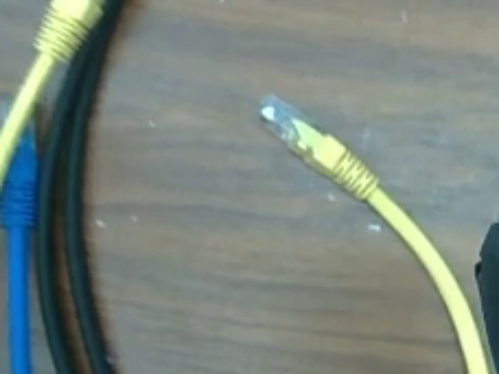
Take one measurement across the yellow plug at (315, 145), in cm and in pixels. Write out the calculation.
Physical size ≈ 4.6 cm
Edge pixels: (261, 106), (374, 188)
Apparent size = √((374 − 261)² + (188 − 106)²) = 140 px
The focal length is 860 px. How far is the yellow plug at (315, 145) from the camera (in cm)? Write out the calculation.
Depth = focal length × physical size / apparent size = 860 × 4.6 / 140 = 28.3 cm
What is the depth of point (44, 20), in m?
0.30
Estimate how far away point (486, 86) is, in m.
0.27
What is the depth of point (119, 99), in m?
0.29
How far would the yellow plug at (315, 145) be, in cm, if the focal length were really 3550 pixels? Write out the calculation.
Depth = focal length × physical size / apparent size = 3550 × 4.6 / 140 = 116.6 cm
